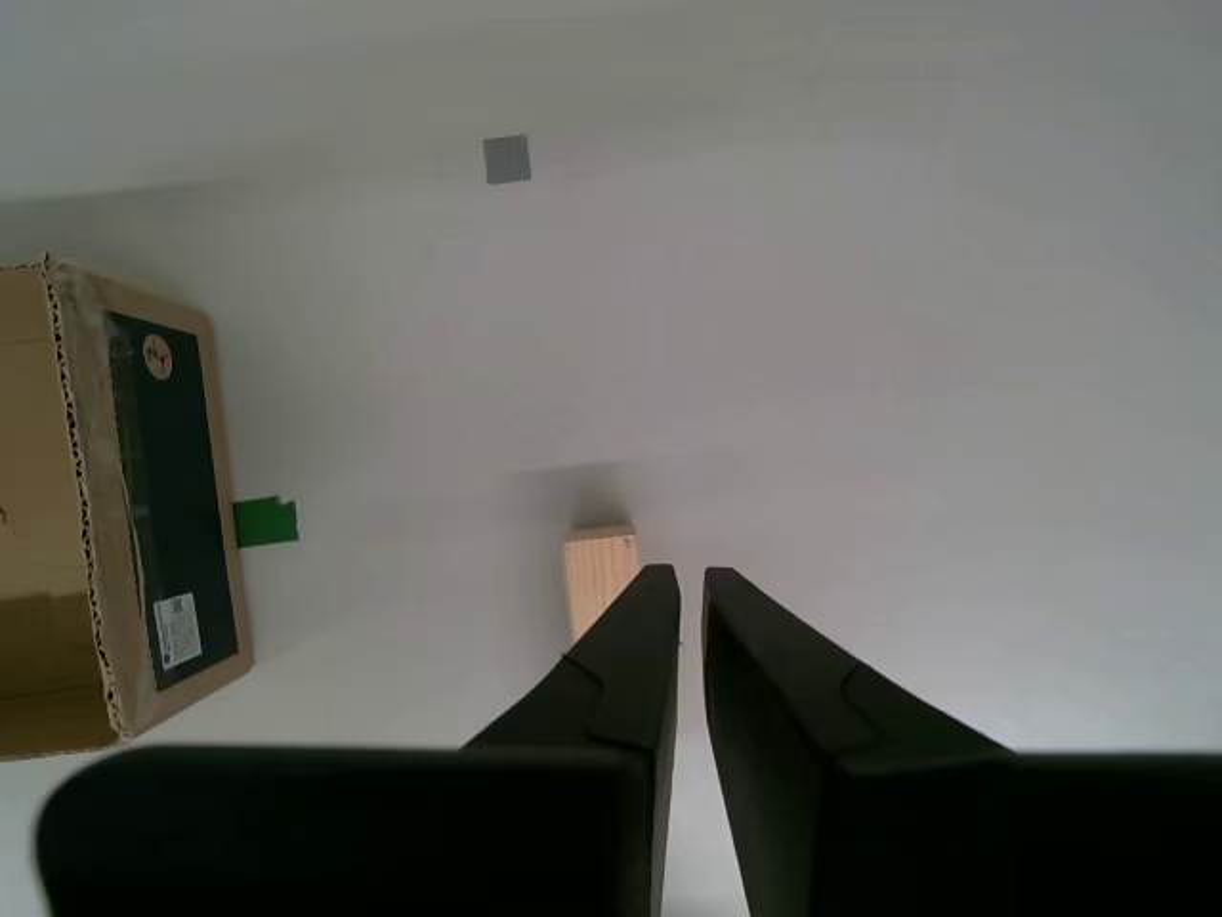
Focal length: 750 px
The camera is 16.2in above the table.
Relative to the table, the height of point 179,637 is 2.7in.
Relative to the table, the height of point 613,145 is 0.0in.
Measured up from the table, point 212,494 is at 1.0in.
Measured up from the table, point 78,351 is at 4.5in.
